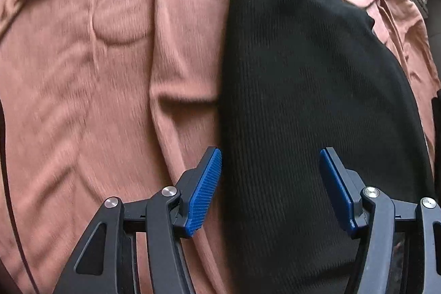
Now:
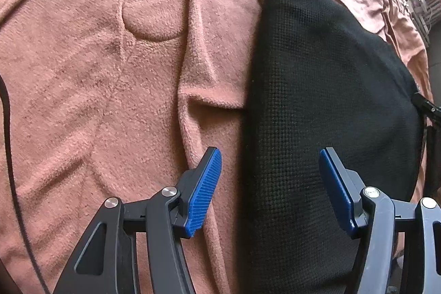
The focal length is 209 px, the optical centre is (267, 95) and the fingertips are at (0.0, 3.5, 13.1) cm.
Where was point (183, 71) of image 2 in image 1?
[153, 71]
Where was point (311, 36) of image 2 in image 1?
[285, 16]
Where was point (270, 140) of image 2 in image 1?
[252, 132]
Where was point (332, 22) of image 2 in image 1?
out of view
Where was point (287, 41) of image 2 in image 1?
[258, 24]
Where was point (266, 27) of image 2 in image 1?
[235, 13]
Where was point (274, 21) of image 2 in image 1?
[242, 5]
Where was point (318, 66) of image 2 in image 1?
[296, 47]
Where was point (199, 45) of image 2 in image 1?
[168, 42]
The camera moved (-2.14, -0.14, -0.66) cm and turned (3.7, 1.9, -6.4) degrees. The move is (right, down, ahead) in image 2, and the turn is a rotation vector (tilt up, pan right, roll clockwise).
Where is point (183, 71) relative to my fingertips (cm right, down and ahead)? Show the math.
Match in image 1: (153, 71)
Lens distortion: too large to triangulate
Depth: about 12.0 cm
Right of the camera: about -5.1 cm
Down from the camera: about -1.5 cm
Offset = (right, down, depth) - fingertips = (-5.1, -1.5, 12.0) - (0.0, 3.5, 13.1) = (-5.1, -5.0, -1.1) cm
Between the fingers? no
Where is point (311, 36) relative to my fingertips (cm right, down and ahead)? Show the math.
Match in image 1: (285, 16)
Lens distortion: small
With the camera's turn undone = (285, 16) rotated by (-3.7, -1.9, 6.4) degrees = (285, 33)
Parallax in x = 285 - 311 = -26 px
Pixels from centre = 285 - 267 = 18 px
Depth = (focal length * move right - pixels from centre * move ahead) / parallax = (209 * (-2.14) - 18 * (-0.66)) / (-26) = (-447.26 - (-11.88)) / (-26) = -435.38 / (-26) = 16.7 cm
Right of the camera: about 3.7 cm
Down from the camera: about -5.0 cm
Offset = (right, down, depth) - fingertips = (3.7, -5.0, 16.7) - (0.0, 3.5, 13.1) = (3.7, -8.5, 3.6) cm
Between the fingers? no
